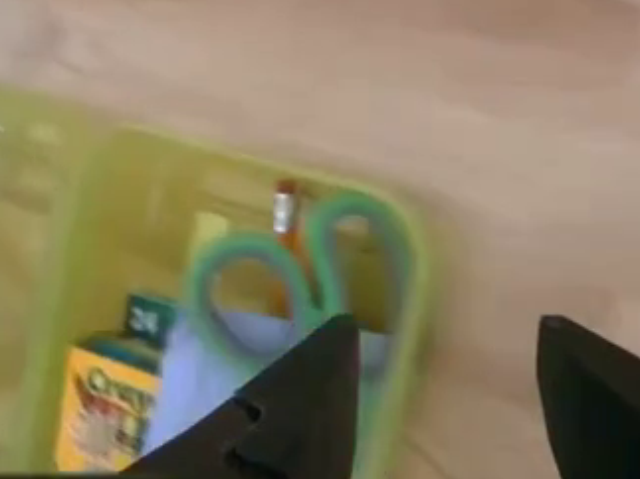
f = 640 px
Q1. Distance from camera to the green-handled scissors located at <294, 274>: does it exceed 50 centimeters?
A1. Nope

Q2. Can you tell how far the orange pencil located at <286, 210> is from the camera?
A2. It's roughly 24.2 centimeters from the lens.

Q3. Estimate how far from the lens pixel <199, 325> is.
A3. Roughly 22.8 centimeters.

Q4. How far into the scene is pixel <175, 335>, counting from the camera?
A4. Looks like 23.1 centimeters.

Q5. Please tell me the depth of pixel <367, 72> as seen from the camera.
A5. 23.6 centimeters, roughly.

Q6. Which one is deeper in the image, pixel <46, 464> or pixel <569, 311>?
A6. Pixel <46, 464> is farther.

